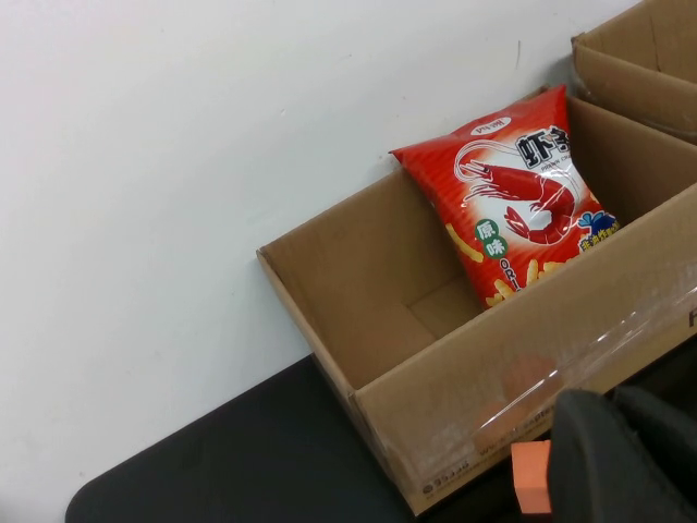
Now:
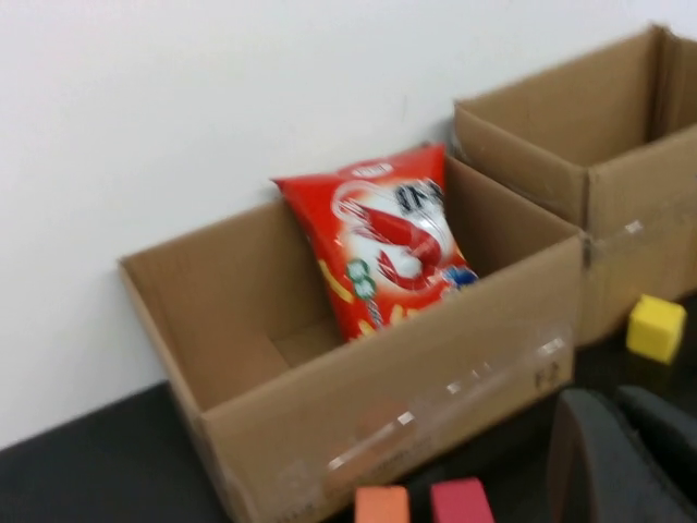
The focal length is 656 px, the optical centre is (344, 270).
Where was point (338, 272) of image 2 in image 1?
[466, 235]
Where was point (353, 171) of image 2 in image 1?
[471, 131]
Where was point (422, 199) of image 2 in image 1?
[548, 149]
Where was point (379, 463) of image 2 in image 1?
[531, 420]
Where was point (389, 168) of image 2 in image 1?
[508, 121]
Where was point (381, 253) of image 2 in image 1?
[509, 210]
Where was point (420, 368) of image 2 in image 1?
[565, 324]
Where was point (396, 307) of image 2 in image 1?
[531, 262]
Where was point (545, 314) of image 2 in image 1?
[696, 253]
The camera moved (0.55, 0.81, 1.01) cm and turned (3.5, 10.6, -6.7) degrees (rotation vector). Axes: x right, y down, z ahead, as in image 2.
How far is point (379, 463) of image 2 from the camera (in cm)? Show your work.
Same point in image 1: (531, 420)
Lens distortion: small
Corrected for the turn = (531, 420) rotated by (-3.5, -10.6, 6.7) degrees = (387, 471)
Shift in x = 387 - 379 = 8 px, too small to triangulate
Depth: about 48.0 cm
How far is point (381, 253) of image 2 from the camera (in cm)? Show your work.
Same point in image 1: (509, 210)
Lens distortion: small
Corrected for the turn = (509, 210) rotated by (-3.5, -10.6, 6.7) degrees = (388, 263)
Shift in y = 263 - 253 = 10 px
Pixels from centre = 263 - 270 = -7 px
Depth = (focal length * move down - pixels from centre * move ahead) / shift = (656 * 0.81 - (-7) * 1.01) / 10 = (531.36 - (-7.07)) / 10 = 538.43 / 10 = 53.8 cm
